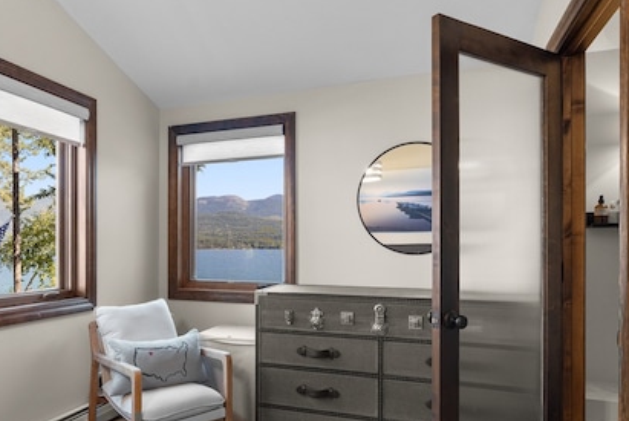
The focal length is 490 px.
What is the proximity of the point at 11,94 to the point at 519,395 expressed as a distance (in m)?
2.92

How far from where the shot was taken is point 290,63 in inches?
129

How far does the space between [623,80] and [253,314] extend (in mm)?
2649

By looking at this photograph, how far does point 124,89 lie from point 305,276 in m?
1.86

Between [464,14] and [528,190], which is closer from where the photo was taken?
[528,190]

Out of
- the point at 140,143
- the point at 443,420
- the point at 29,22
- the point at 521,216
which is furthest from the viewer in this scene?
the point at 140,143

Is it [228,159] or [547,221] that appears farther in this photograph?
[228,159]

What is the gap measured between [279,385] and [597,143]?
2310 millimetres

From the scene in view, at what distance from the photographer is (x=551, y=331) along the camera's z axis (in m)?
2.22

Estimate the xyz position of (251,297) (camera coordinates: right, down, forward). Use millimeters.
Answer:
(-467, 643, 3503)

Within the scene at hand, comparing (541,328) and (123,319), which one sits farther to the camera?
(123,319)

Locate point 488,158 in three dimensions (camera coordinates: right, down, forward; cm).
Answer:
(73, -21, 214)

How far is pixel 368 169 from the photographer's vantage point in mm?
3350

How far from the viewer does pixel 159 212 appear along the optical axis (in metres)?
3.78

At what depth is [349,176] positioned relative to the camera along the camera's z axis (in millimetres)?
3387

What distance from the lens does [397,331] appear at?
2.61 m

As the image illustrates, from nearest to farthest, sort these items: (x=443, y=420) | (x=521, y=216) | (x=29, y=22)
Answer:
(x=443, y=420), (x=521, y=216), (x=29, y=22)

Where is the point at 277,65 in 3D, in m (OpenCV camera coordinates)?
(-0.26, -0.96, 3.30)

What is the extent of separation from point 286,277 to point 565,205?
1837 millimetres

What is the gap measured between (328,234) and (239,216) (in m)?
0.75

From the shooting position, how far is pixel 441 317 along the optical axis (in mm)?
1870

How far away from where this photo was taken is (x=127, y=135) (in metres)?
3.44

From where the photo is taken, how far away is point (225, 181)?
12.4ft
